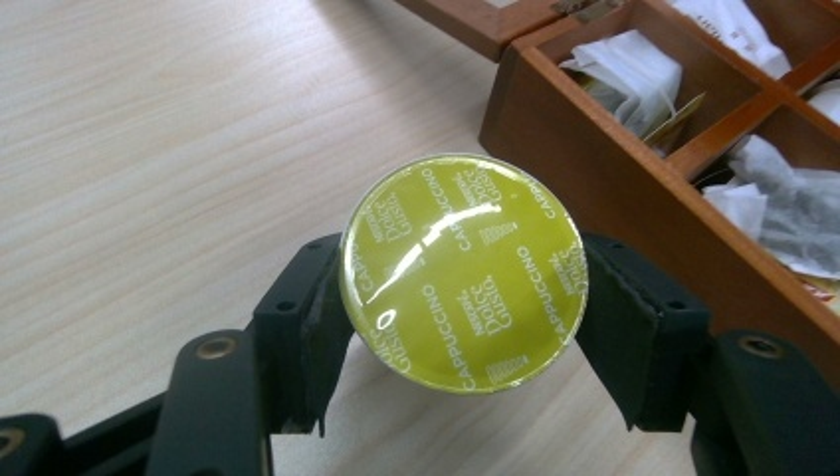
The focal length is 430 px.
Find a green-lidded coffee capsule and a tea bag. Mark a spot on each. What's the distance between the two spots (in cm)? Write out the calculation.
Green-lidded coffee capsule: pixel (464, 282), depth ≈ 8.3 cm
Tea bag: pixel (636, 74), depth ≈ 14.7 cm
Offset across the image ≈ 9.2 cm
Depth offset = 14.7 - 8.3 = 6.4 cm
Distance = √(offset across the image² + depth offset²) = √(9.2² + 6.4²) = 11.2 cm
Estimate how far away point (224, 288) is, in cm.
14.7
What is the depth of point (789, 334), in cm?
11.0
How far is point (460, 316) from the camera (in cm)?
8.1
